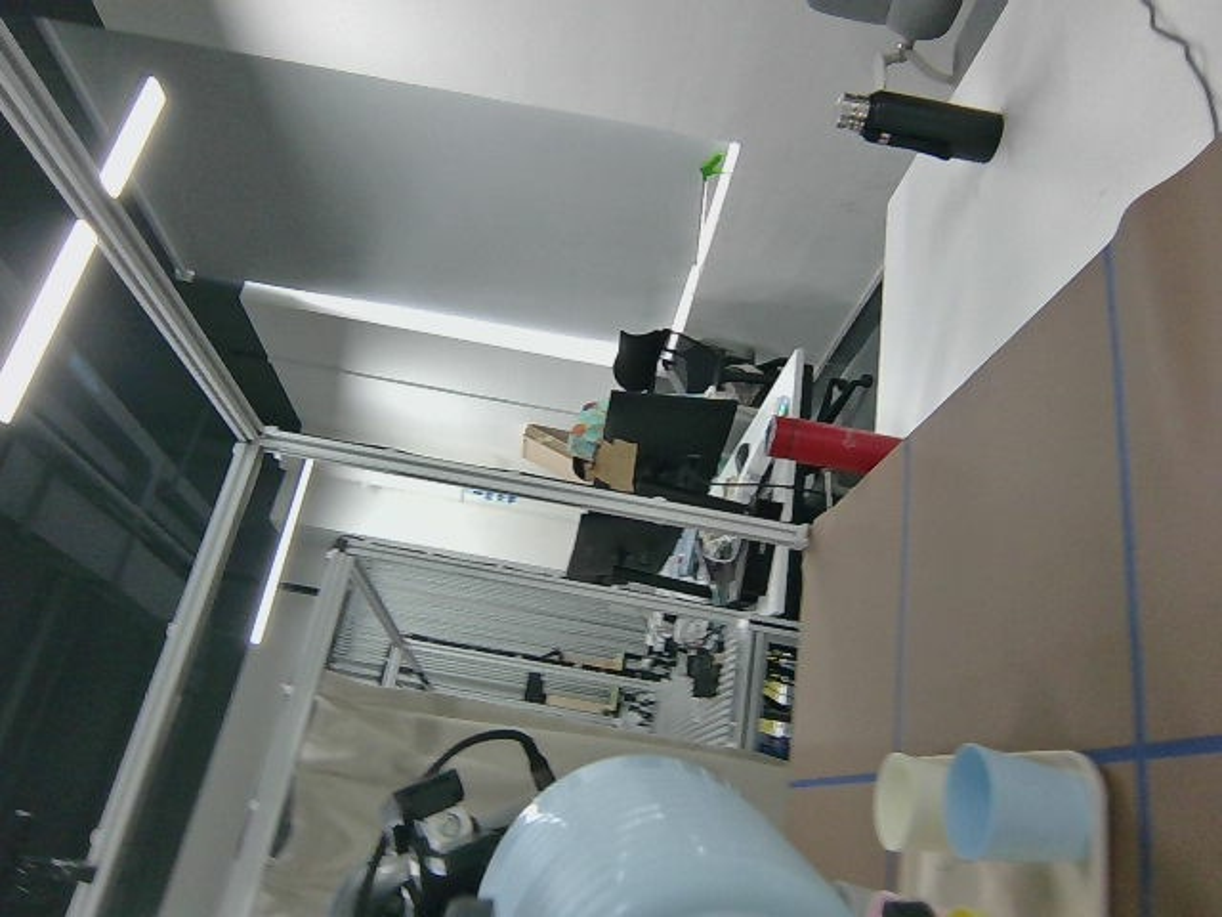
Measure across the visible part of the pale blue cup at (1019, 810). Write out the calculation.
True span ≈ 6.5 cm
Opposite edges: (1019, 757), (1019, 860)
Apparent span = 860 - 757 = 103 px
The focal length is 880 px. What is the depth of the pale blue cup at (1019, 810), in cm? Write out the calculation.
Distance from the camera = focal length · true span / apparent span = 880 · 6.5 / 103 = 55.5 cm
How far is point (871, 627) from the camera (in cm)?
109.7
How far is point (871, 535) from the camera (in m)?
1.159
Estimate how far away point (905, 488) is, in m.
1.069
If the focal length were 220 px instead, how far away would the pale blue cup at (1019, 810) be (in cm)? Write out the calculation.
Distance from the camera = focal length · true span / apparent span = 220 · 6.5 / 103 = 13.9 cm
